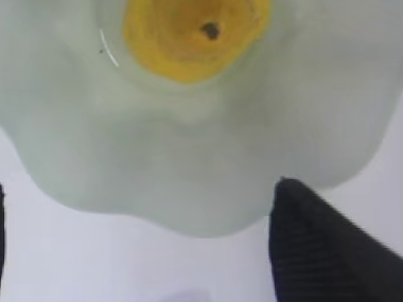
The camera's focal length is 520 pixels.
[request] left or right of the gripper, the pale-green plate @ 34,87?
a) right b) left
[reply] b)
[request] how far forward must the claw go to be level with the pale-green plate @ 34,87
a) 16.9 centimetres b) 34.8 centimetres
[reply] a)
